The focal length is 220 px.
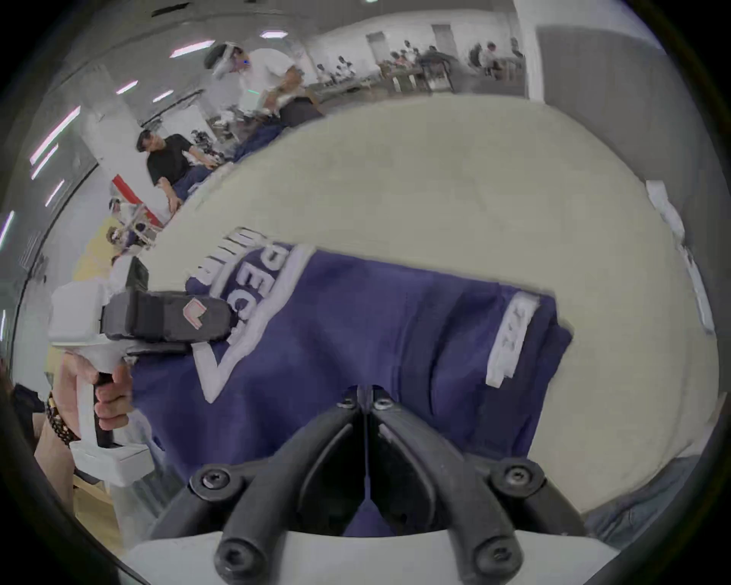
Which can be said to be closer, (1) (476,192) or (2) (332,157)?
(1) (476,192)

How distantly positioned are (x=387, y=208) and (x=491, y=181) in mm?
150

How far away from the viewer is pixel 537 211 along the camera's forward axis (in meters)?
0.191

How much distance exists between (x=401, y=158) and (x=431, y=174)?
0.273 feet

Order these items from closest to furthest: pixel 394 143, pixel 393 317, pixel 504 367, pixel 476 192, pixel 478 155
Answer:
1. pixel 504 367
2. pixel 393 317
3. pixel 476 192
4. pixel 478 155
5. pixel 394 143

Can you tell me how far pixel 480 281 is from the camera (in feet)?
0.563

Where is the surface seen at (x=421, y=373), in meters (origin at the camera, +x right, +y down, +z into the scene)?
(0.039, 0.056, 0.142)

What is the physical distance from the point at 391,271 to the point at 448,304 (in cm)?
6.0

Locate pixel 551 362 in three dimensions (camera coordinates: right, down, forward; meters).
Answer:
(0.135, 0.051, 0.114)

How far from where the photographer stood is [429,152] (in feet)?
1.021

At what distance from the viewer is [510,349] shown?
12.7cm

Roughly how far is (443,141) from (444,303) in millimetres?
347

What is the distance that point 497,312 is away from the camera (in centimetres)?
14.4

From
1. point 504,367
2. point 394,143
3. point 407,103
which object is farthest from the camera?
point 407,103

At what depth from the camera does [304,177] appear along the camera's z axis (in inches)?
15.34

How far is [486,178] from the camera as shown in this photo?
0.239 metres

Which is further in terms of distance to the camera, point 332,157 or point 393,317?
point 332,157

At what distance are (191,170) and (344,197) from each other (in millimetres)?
2030

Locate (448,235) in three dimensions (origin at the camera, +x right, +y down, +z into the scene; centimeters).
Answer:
(8.6, -5.9, 21.0)

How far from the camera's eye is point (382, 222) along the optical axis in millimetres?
248

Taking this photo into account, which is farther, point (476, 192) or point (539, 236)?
point (476, 192)

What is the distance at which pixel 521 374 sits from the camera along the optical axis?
0.118 meters

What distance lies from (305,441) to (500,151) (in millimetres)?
439
